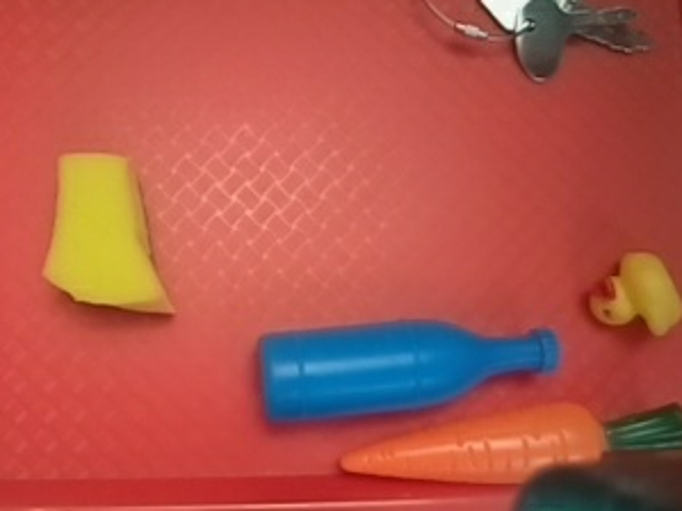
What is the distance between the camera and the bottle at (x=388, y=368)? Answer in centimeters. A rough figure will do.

26 centimeters.

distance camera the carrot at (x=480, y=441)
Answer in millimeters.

267 millimeters from the camera.

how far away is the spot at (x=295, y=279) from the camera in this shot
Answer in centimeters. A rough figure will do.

That's 29 centimeters.

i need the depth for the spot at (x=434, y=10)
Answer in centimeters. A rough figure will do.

Approximately 31 centimeters.

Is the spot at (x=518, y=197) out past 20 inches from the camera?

No.

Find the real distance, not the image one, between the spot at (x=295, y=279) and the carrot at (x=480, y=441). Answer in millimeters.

approx 88 millimeters

